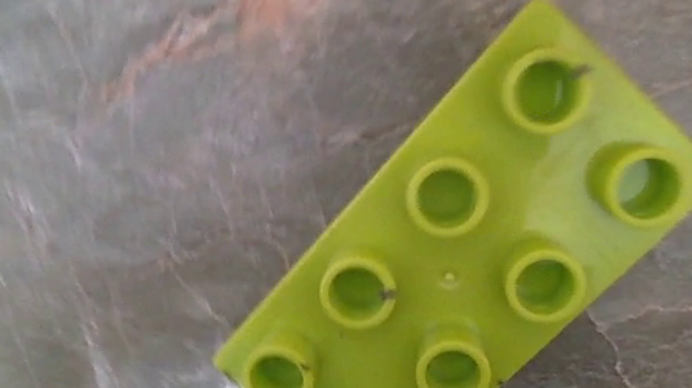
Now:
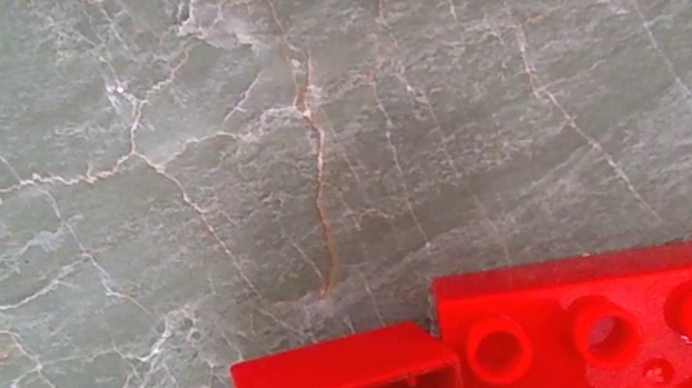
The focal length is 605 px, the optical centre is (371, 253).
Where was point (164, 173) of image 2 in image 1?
[604, 333]
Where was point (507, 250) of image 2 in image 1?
out of view
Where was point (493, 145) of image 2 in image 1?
out of view
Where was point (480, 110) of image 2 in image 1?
out of view
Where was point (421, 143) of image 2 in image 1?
out of view
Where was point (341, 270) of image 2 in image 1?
out of view
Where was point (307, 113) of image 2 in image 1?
out of view
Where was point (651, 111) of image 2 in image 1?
out of view
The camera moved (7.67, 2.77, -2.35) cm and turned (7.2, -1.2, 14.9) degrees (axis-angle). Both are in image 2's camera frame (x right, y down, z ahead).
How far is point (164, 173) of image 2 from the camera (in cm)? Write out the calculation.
Same point in image 1: (604, 333)
Lens distortion: small
Without the rotation = (604, 333) rotated by (-7.2, 1.2, -14.9) degrees = (646, 345)
Shift in x = 646 - 164 = 482 px
Pixels from centre = 646 - 371 = 275 px
Depth = (focal length * move right - pixels from centre * move ahead) / shift = (605 * 7.67 - 275 * (-2.35)) / 482 = (4640.35 - (-646.25)) / 482 = 5286.6 / 482 = 11.0 cm
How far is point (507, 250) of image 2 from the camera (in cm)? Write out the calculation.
Same point in image 1: out of view, so can't triangulate
Depth by eye ≈ 10.9 cm
